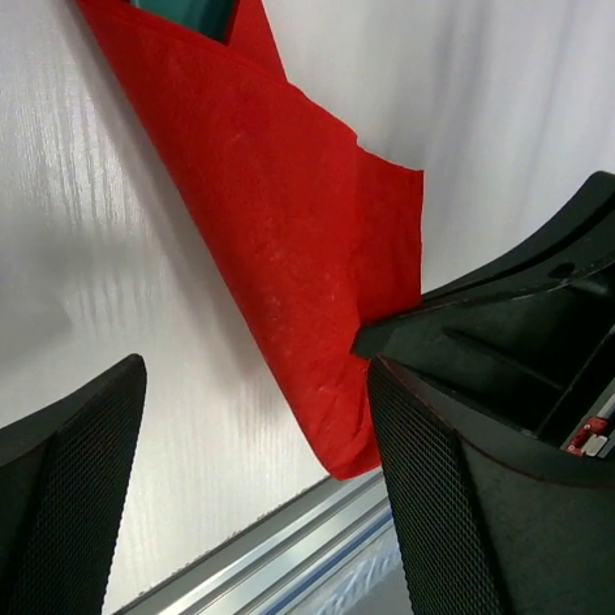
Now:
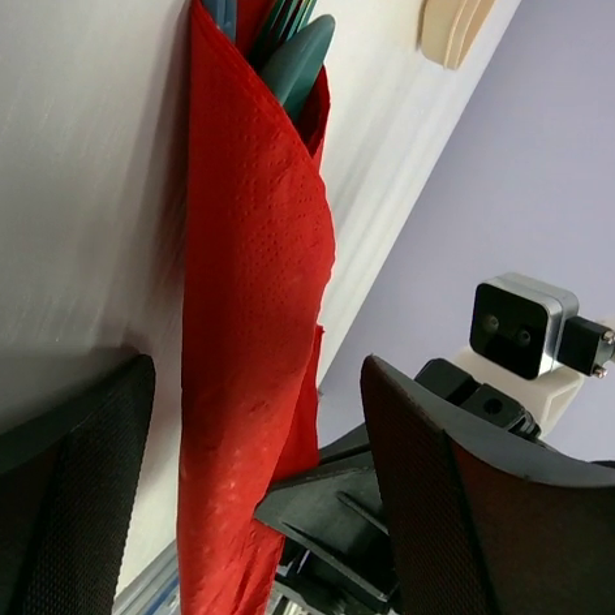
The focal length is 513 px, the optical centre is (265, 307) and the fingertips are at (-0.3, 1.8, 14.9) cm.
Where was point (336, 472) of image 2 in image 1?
[433, 307]
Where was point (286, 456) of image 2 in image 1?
[379, 297]
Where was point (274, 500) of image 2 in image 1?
[370, 338]
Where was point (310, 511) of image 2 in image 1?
[417, 348]
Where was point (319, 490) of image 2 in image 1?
[420, 327]
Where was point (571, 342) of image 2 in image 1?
out of view
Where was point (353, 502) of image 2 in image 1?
[469, 338]
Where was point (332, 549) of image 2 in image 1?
[458, 385]
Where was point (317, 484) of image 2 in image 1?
[413, 320]
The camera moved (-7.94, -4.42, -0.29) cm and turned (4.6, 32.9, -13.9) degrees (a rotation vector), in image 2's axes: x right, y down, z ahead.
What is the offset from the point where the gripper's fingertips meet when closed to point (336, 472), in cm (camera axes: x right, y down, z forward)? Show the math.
Same point in image 1: (433, 307)
Lens distortion: small
With the camera's turn undone = (433, 307) rotated by (-4.6, -32.9, 13.9) degrees = (122, 352)
Parallax in x = 122 − 336 = -214 px
Pixels from centre = 122 − 265 = -143 px
Depth = (focal length × move right − pixels from centre × move ahead) ÷ parallax = (513 × (-7.94) − (-143) × (-0.29)) ÷ (-214) = (-4073.22 − 41.47) ÷ (-214) = -4114.69 ÷ (-214) = 19.2 cm
Right of the camera = (x − centre x) × depth ÷ focal length = (336 − 265) × 19.2 ÷ 513 = 2.7 cm
Down from the camera = (y − centre y) × depth ÷ focal length = (472 − 307) × 19.2 ÷ 513 = 6.2 cm
Offset = (right, down, depth) − fingertips = (2.7, 6.2, 19.2) − (-0.3, 1.8, 14.9) = (3.0, 4.4, 4.3) cm
Is that point where the fingertips would close? no
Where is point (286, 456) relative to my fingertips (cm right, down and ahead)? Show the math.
Same point in image 1: (379, 297)
Lens distortion: small
With the camera's turn undone = (379, 297) rotated by (-4.6, -32.9, 13.9) degrees = (71, 331)
Parallax in x = 71 − 286 = -215 px
Pixels from centre = 71 − 265 = -194 px
Depth = (focal length × move right − pixels from centre × move ahead) ÷ parallax = (513 × (-7.94) − (-194) × (-0.29)) ÷ (-215) = (-4073.22 − 56.26) ÷ (-215) = -4129.48 ÷ (-215) = 19.2 cm
Right of the camera = (x − centre x) × depth ÷ focal length = (286 − 265) × 19.2 ÷ 513 = 0.8 cm
Down from the camera = (y − centre y) × depth ÷ focal length = (456 − 307) × 19.2 ÷ 513 = 5.6 cm
Offset = (right, down, depth) − fingertips = (0.8, 5.6, 19.2) − (-0.3, 1.8, 14.9) = (1.1, 3.8, 4.3) cm
Is that point where the fingertips would close? no
